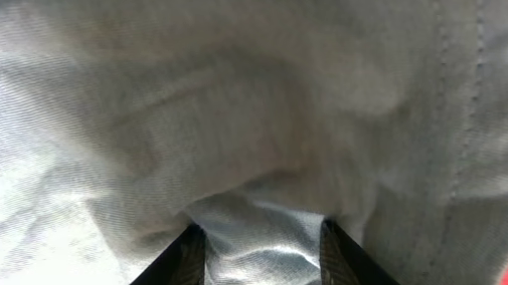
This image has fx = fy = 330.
[request] Teleop question: on the wrist feed, do I drive up or down to aim at the fabric @ (242, 82)?
[reply] Up.
[request] how much do we shift the wrist sideways to center the fingers on the fabric @ (242, 82)
Answer in centimeters.
[reply] Left by 0.4 cm.
[request] What's the z-distance of the fabric @ (242, 82) from the camera? Answer in centimeters.
[reply] 7.4 cm.
